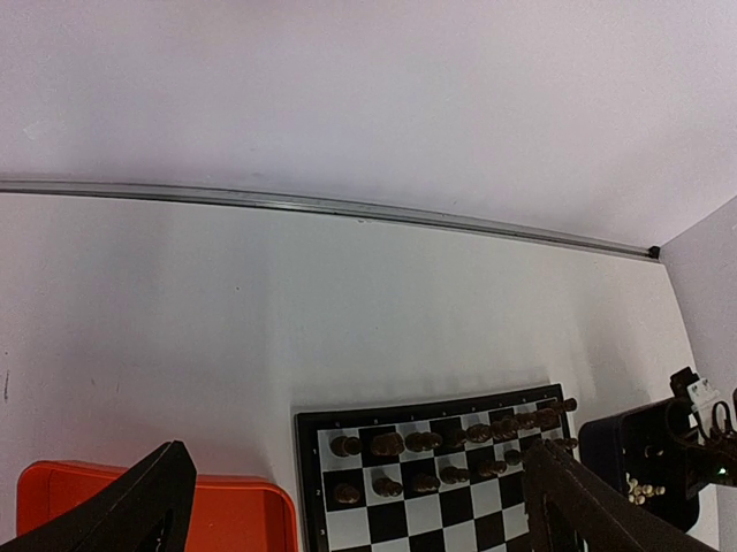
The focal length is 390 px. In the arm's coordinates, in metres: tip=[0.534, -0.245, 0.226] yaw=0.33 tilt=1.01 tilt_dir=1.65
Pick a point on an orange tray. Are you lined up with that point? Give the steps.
Orange tray: pixel (238, 512)
Where the gripper would land if lowered vertically: (256, 469)
Error right in the picture: about -0.012 m
Error up in the picture: about -0.035 m
Picture right, in the arm's axes = (cos(yaw), sin(yaw)) = (cos(0.33), sin(0.33)) = (0.946, 0.324)
Picture up, in the arm's axes = (-sin(yaw), cos(yaw)) = (-0.324, 0.946)
Move = error right * picture right + error up * picture up = -0.012 * (0.946, 0.324) + (-0.035) * (-0.324, 0.946) = (0.000, -0.037) m
New position = tip + move = (0.534, -0.245) + (0.000, -0.037) = (0.534, -0.282) m
Distance to move = sqrt(0.000^2 + (-0.037)^2) = 0.037 m
Lined up (within 0.02 m)? 0.037 >= 0.02, so no
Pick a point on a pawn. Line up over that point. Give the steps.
Pawn: pixel (385, 488)
Where the gripper would land if lowered vertically: (256, 469)
Error right in the picture: about 0.090 m
Error up in the picture: about -0.012 m
Picture right, in the arm's axes = (cos(yaw), sin(yaw)) = (cos(0.33), sin(0.33)) = (0.946, 0.324)
Picture up, in the arm's axes = (-sin(yaw), cos(yaw)) = (-0.324, 0.946)
Move = error right * picture right + error up * picture up = 0.090 * (0.946, 0.324) + (-0.012) * (-0.324, 0.946) = (0.089, 0.018) m
New position = tip + move = (0.534, -0.245) + (0.089, 0.018) = (0.623, -0.227) m
Distance to move = sqrt(0.089^2 + 0.018^2) = 0.091 m
Lined up before the move (within 0.02 m)? 0.091 >= 0.02, so no
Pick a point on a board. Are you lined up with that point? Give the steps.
Board: pixel (477, 514)
Where the gripper would land if lowered vertically: (256, 469)
Error right in the picture: about 0.184 m
Error up in the picture: about -0.043 m
Picture right, in the arm's axes = (cos(yaw), sin(yaw)) = (cos(0.33), sin(0.33)) = (0.946, 0.324)
Picture up, in the arm's axes = (-sin(yaw), cos(yaw)) = (-0.324, 0.946)
Move = error right * picture right + error up * picture up = 0.184 * (0.946, 0.324) + (-0.043) * (-0.324, 0.946) = (0.188, 0.019) m
New position = tip + move = (0.534, -0.245) + (0.188, 0.019) = (0.722, -0.226) m
Distance to move = sqrt(0.188^2 + 0.019^2) = 0.189 m
Lined up (within 0.02 m)? 0.189 >= 0.02, so no
